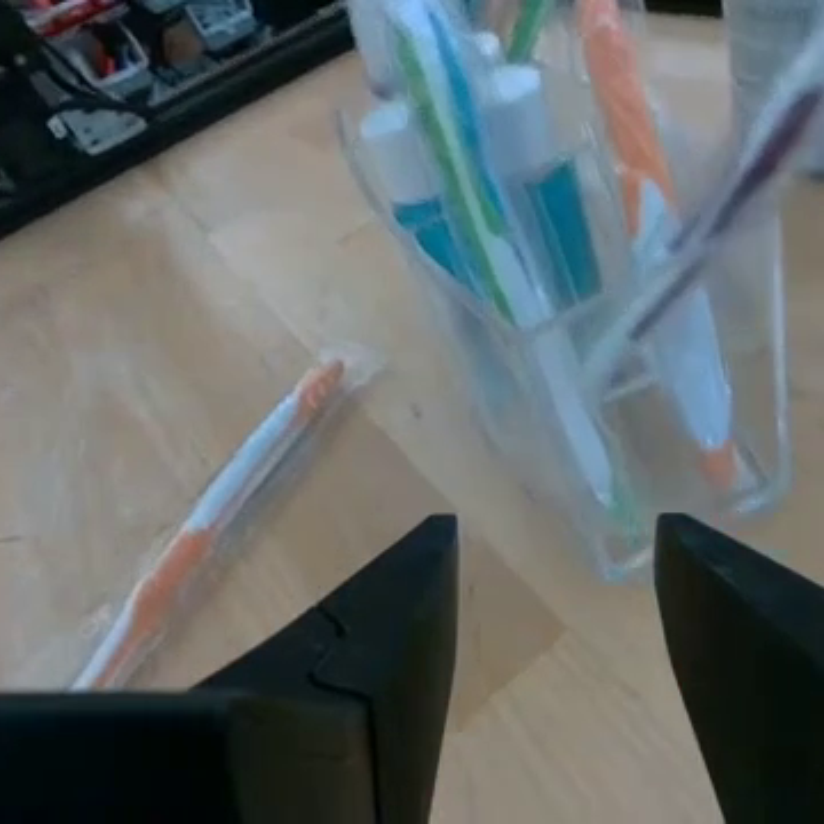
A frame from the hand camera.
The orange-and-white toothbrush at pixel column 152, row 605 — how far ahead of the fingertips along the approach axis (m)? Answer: 0.083 m
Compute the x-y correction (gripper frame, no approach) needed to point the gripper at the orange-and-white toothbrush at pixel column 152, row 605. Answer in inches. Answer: left by 4.2 in; down by 2.7 in
